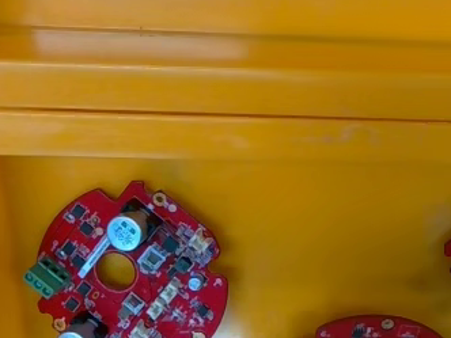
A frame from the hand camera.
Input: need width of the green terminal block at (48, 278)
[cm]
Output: 1.6 centimetres or so.
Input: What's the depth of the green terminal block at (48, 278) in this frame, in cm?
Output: Roughly 24.1 centimetres from the viewpoint.
